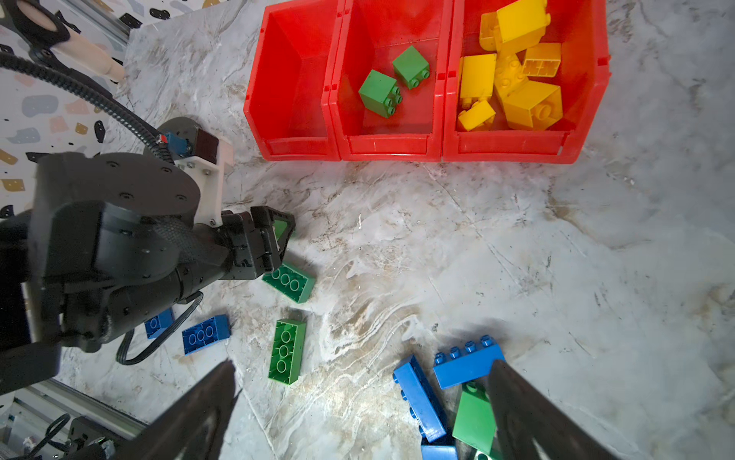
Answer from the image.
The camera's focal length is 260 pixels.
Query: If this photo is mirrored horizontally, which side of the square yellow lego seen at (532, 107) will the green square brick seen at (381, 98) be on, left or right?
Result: right
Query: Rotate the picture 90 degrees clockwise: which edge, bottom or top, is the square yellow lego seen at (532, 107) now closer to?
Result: bottom
